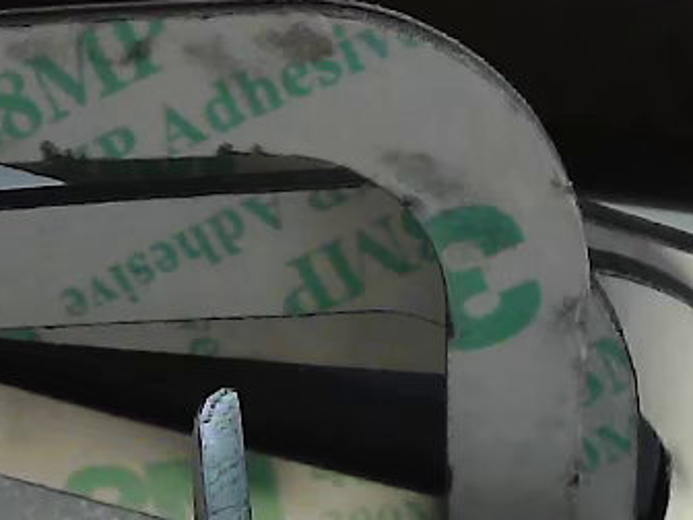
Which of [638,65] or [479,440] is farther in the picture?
[638,65]

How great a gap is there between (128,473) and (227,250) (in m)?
0.035

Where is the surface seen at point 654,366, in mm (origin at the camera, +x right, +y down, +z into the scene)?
(28, 10, 128)

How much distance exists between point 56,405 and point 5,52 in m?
0.045

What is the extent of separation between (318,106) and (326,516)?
52mm

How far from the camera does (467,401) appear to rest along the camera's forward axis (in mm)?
115

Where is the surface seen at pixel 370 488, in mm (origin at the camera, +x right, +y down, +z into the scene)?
(2, 23, 141)

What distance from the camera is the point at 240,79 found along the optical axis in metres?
0.106

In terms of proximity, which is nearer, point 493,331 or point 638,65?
point 493,331

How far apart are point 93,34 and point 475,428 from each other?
4.4cm

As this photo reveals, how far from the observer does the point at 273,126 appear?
0.352 ft

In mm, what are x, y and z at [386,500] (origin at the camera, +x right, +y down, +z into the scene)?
(4, 24, 142)

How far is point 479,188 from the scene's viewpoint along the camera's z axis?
0.109 meters

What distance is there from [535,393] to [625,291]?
1.6cm

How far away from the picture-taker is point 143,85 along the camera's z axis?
0.106m

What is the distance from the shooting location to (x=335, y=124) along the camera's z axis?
0.107m

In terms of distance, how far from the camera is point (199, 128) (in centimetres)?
10.7

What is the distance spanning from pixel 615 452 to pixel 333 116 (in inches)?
1.62

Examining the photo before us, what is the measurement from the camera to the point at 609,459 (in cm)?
12.4

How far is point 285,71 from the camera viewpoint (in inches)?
4.16
